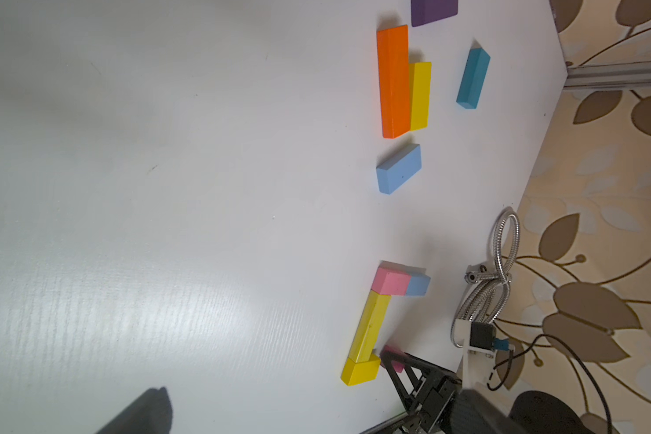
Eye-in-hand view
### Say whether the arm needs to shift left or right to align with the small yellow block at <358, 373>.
right

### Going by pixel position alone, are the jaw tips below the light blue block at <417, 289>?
yes

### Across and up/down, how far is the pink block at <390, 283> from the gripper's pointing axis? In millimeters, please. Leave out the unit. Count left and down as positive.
-99, 129

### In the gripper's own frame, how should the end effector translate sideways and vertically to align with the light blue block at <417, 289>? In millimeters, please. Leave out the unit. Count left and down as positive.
-150, 164

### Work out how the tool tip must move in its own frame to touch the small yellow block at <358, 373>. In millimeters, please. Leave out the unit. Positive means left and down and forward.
-60, 233, 205

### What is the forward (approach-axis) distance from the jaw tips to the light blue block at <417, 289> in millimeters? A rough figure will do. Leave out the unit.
283

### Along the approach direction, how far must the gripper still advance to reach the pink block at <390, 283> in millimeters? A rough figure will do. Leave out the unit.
245

